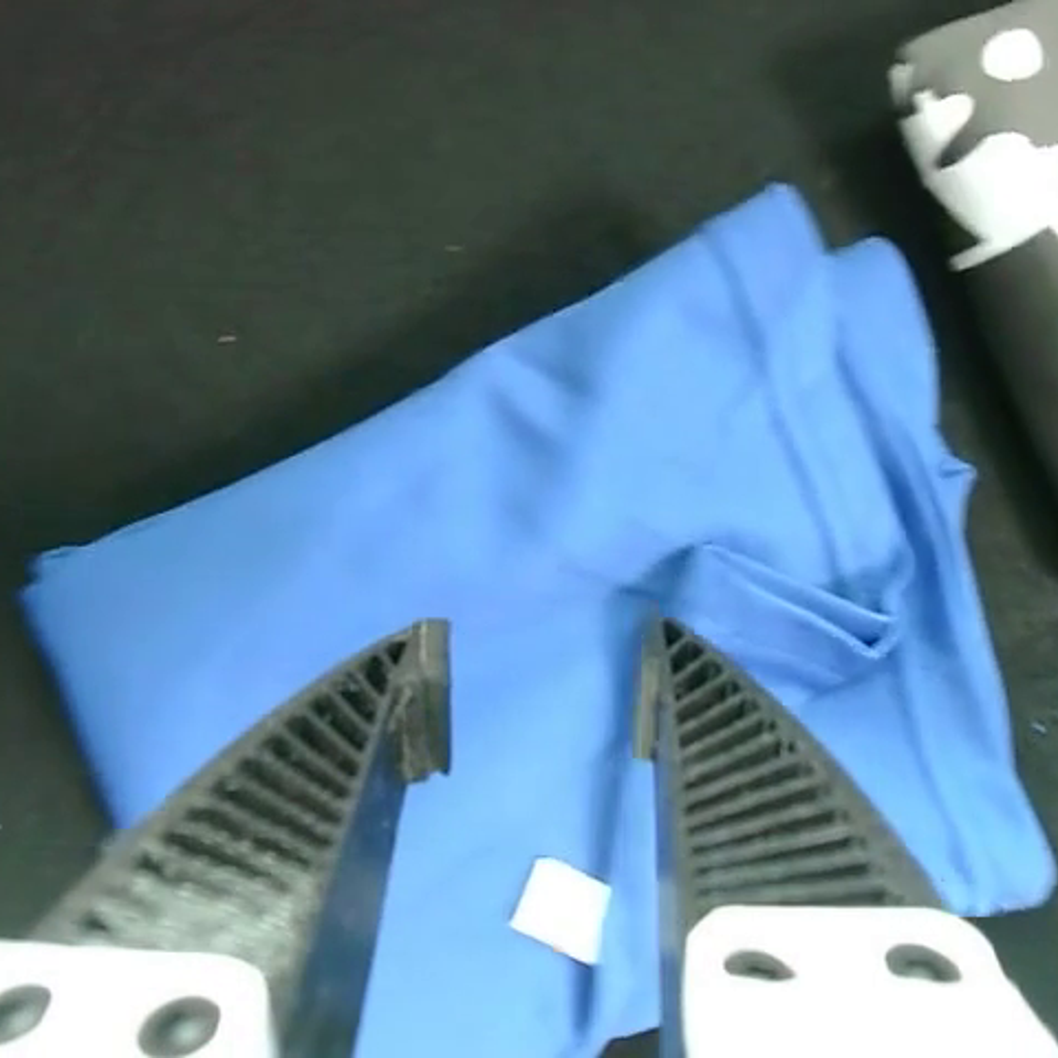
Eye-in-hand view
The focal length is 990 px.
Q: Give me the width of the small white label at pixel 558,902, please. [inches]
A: 0.8 inches
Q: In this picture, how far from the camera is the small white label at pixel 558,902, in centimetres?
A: 23.0 centimetres
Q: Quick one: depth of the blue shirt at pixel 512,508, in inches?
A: 9.5 inches
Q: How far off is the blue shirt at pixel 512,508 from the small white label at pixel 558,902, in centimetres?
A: 9.3 centimetres
